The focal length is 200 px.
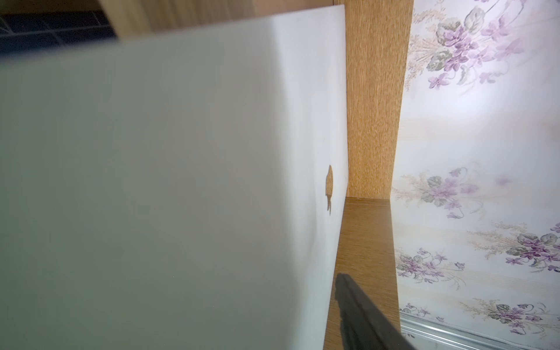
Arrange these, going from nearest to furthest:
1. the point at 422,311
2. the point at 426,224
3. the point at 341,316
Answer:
the point at 341,316, the point at 426,224, the point at 422,311

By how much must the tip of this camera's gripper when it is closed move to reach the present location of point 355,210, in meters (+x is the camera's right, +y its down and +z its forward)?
(0.132, 0.010, 0.235)

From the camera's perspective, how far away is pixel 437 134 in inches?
13.13

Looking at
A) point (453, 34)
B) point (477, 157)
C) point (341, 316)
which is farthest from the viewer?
point (477, 157)

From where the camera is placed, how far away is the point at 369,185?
32.9 centimetres

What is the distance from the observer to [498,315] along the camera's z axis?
0.472 meters

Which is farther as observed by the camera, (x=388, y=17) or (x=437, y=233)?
(x=437, y=233)

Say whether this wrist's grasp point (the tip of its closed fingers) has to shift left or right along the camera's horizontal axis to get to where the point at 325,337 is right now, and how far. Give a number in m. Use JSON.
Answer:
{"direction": "right", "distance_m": 0.051}

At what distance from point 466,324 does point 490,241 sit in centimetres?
29.8

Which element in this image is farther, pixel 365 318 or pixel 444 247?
pixel 444 247

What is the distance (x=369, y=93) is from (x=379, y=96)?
0.042ft

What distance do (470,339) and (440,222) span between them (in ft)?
1.263

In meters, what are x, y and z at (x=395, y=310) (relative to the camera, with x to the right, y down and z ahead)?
(0.129, 0.141, 0.214)

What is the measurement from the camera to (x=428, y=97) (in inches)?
12.28

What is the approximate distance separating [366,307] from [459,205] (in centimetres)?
45.0

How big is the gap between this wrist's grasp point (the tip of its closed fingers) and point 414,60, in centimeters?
35.5

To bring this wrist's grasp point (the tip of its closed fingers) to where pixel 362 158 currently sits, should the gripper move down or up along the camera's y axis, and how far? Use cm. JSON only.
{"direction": "up", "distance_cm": 7.1}

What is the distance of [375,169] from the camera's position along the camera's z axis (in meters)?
0.311

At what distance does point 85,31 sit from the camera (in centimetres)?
13.9

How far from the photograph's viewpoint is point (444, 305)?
20.62 inches

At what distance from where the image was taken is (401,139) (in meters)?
0.359

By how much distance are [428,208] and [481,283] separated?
0.233 metres

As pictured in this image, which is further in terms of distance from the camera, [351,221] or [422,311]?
[422,311]

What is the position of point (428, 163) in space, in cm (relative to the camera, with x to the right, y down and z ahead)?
(28.1, -1.6, 36.2)

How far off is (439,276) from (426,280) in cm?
3.4

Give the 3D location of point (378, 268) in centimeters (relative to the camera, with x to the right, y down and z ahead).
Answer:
(13.0, 11.5, 25.1)

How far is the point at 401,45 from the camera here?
0.218m
